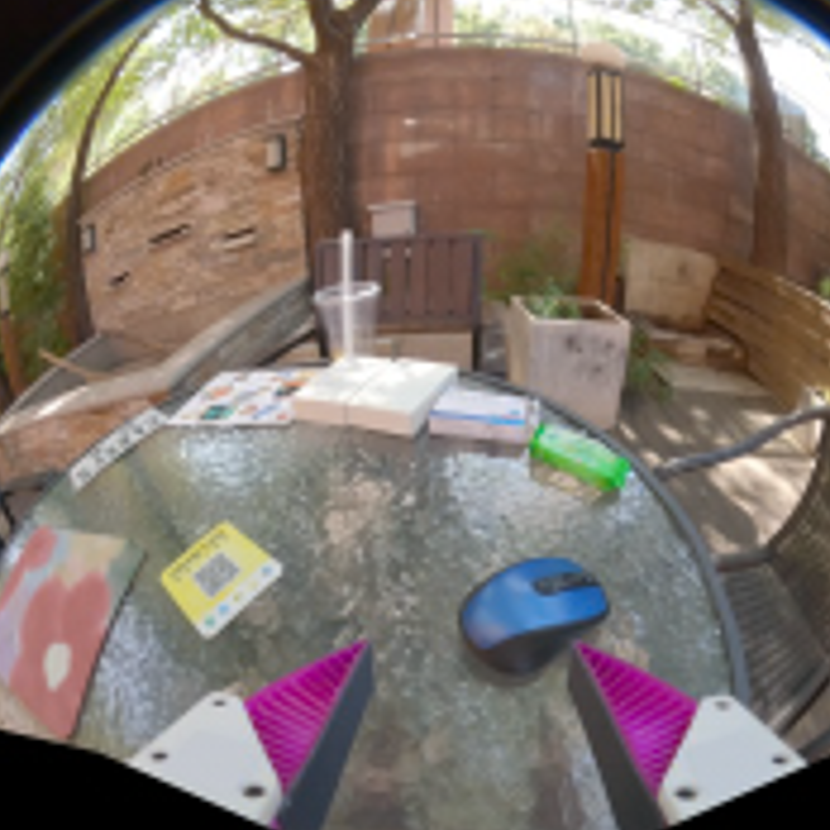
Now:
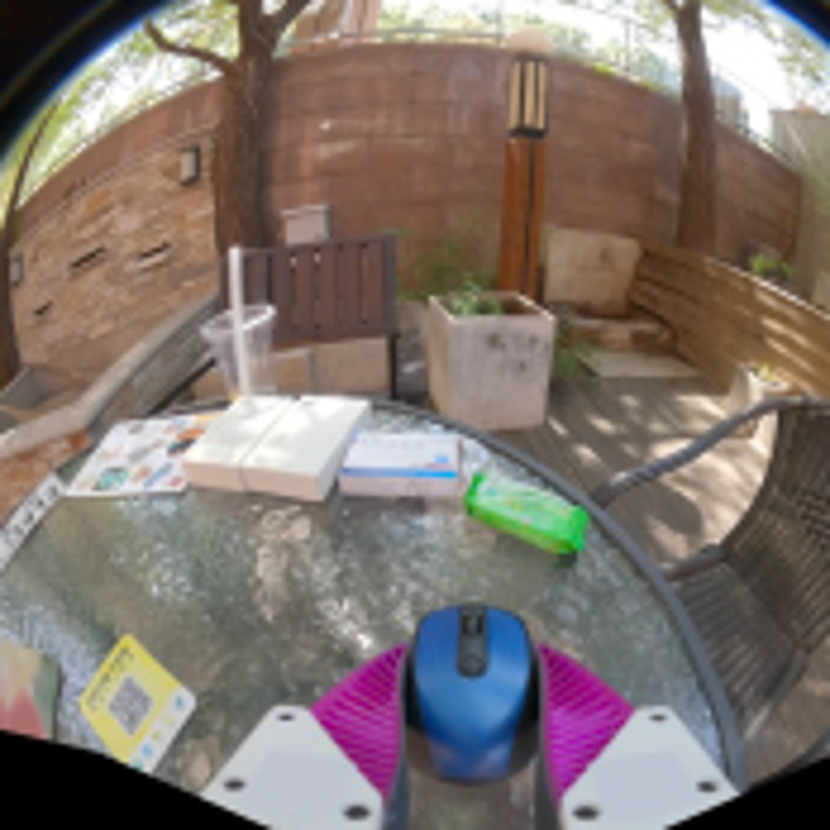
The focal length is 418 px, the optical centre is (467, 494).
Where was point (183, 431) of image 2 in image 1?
[288, 380]
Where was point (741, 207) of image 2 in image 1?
[812, 230]
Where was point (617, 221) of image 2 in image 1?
[695, 237]
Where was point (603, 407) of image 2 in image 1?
[673, 417]
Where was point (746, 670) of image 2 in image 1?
[776, 666]
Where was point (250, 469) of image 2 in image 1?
[354, 407]
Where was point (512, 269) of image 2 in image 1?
[593, 277]
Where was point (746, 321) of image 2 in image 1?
[814, 344]
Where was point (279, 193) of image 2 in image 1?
[365, 187]
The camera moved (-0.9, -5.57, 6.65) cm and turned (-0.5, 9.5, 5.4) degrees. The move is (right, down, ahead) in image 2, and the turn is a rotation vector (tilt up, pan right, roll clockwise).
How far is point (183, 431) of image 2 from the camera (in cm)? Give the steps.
Match in image 1: (288, 380)
Lens distortion: too large to triangulate
Depth by eye ≈ 39.4 cm
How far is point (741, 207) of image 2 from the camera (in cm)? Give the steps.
Match in image 1: (812, 230)
Lens distortion: too large to triangulate
Depth by eye ≈ 262.2 cm
